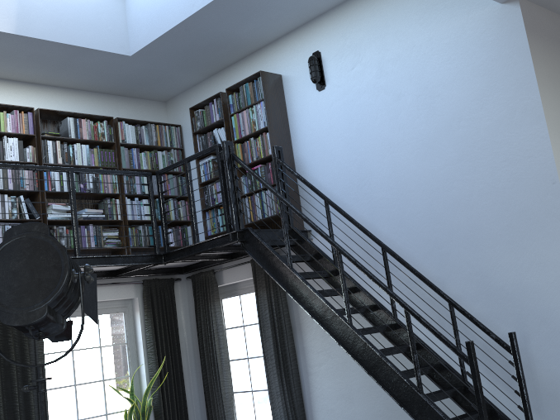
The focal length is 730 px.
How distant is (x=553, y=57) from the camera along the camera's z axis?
5.72 meters

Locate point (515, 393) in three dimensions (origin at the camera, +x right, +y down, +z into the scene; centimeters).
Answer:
(167, 129, 519)

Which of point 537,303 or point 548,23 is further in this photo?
point 548,23

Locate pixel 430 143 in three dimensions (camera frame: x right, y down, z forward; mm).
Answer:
(1262, -557, 6084)

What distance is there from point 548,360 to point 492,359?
41 cm

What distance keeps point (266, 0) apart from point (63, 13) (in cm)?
197

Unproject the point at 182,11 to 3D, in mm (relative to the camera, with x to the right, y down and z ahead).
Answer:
(-899, -1833, 6736)

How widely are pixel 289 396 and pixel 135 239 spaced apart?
233 centimetres

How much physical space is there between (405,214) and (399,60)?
134 cm

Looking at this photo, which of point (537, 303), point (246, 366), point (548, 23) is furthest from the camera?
point (246, 366)

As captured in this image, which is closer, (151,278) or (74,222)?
(74,222)

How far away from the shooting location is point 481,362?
5.40 meters

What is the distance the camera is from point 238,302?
806 cm

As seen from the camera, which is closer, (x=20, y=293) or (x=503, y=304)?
(x=20, y=293)

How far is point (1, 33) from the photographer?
6492 millimetres

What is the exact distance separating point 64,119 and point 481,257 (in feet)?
14.7

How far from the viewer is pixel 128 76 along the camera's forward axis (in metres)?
7.90

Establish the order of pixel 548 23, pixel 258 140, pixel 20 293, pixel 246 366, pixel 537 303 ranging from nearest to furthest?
pixel 20 293, pixel 537 303, pixel 548 23, pixel 258 140, pixel 246 366

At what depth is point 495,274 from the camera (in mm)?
5636

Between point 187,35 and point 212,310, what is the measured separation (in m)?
2.91

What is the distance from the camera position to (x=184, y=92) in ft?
28.2

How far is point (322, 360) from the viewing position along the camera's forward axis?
6.94 metres

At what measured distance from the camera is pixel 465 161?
5.84 metres
